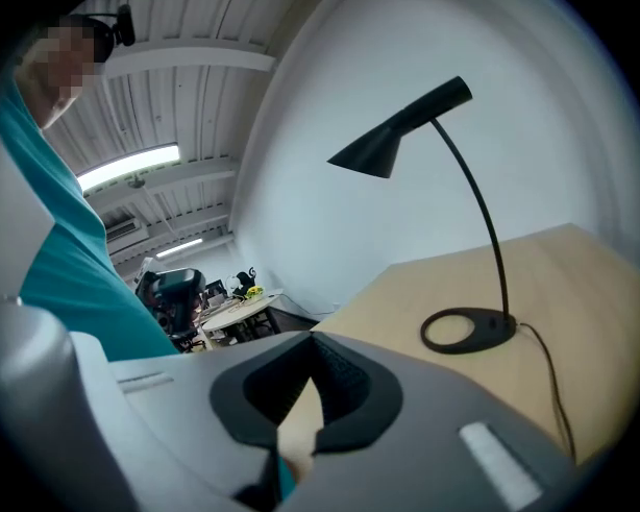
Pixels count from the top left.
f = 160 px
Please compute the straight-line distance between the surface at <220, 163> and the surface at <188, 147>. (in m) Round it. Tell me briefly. approx 0.8 metres
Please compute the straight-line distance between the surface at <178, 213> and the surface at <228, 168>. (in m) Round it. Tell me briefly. approx 2.0 metres
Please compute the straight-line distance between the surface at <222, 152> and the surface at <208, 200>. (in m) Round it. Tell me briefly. approx 1.6 metres
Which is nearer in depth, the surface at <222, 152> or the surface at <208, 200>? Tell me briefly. It looks like the surface at <222, 152> is nearer.
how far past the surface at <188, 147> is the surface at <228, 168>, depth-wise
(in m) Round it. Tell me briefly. 0.9 metres farther.
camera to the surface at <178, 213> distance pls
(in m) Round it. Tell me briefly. Roughly 3.2 metres.
